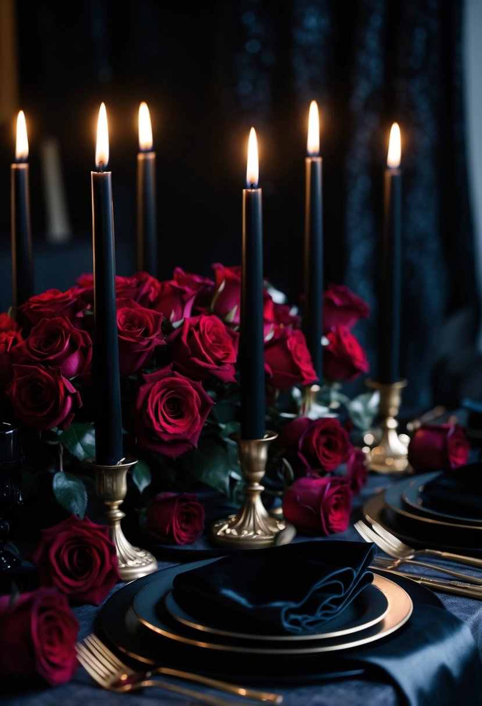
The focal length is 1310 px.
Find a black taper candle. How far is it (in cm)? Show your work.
Location: (105, 312)
Edge pixels: (102, 103), (108, 464)
Size in the image = √((108 - 102)² + (464 - 103)²) = 361 px
True size ≈ 31.9 cm
Distance = focal length · true size / size in the image = 1310 · 31.9 / 361 = 115.8 cm
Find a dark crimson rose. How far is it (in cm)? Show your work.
Location: (78, 559)
Edge pixels: (42, 529), (110, 590)
Size in the image = √((110 - 42)² + (590 - 529)²) = 91 px
True size ≈ 7.7 cm
Distance = focal length · true size / size in the image = 1310 · 7.7 / 91 = 110.8 cm
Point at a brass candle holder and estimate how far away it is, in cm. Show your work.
Location: (114, 517)
Edge pixels: (94, 459), (138, 577)
Size in the image = √((138 - 94)² + (577 - 459)²) = 126 px
True size ≈ 11.5 cm
Distance = focal length · true size / size in the image = 1310 · 11.5 / 126 = 119.6 cm
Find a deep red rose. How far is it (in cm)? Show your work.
Location: (170, 412)
Edge pixels: (167, 455), (171, 366)
Size in the image = √((171 - 167)² + (455 - 366)²) = 89 px
True size ≈ 8.4 cm
Distance = focal length · true size / size in the image = 1310 · 8.4 / 89 = 123.6 cm
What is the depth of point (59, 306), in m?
1.274
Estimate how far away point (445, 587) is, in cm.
117.0
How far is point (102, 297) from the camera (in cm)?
114.8
